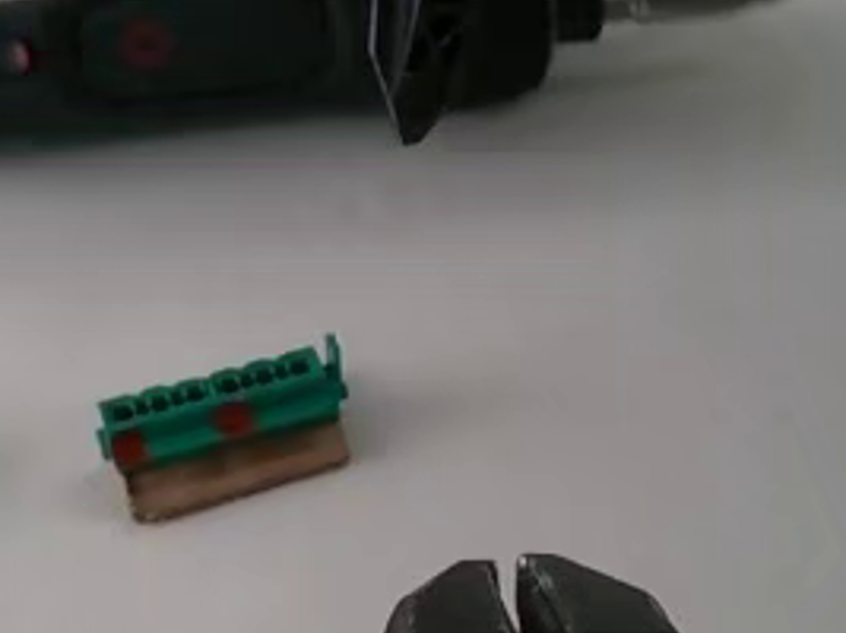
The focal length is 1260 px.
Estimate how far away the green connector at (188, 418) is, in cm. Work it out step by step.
True size ≈ 4.9 cm
Edges: (99, 444), (340, 375)
Apparent size = √((340 − 99)² + (444 − 375)²) = 251 px
Distance from the camera = focal length × true size / apparent size = 1260 × 4.9 / 251 = 24.6 cm
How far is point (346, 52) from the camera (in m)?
0.30
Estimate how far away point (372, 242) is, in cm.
29.3
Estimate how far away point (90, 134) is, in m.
0.32
